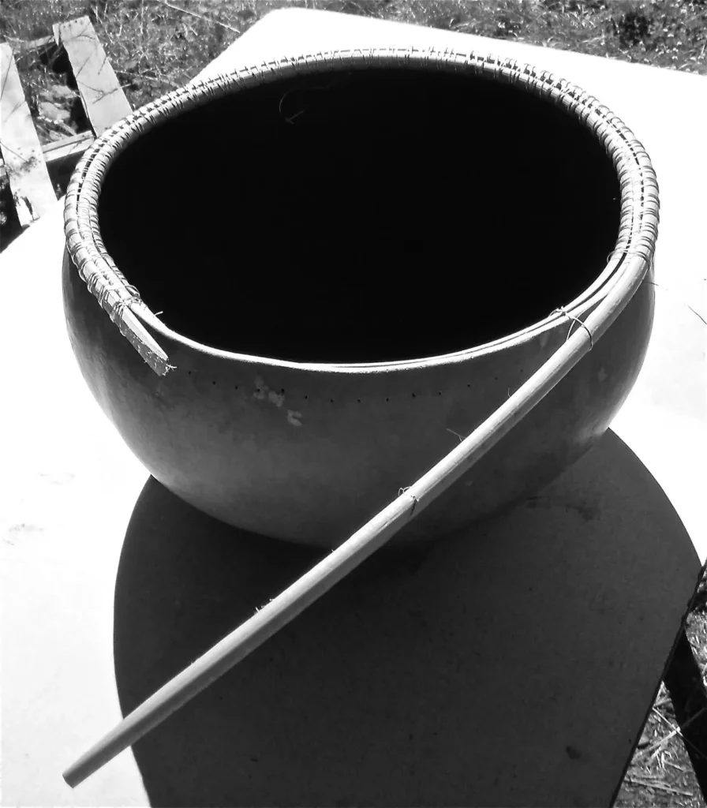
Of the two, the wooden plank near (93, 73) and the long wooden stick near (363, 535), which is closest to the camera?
It's the long wooden stick.

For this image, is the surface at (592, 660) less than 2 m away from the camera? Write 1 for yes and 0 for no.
1

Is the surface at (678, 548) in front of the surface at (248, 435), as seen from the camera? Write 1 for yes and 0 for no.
0

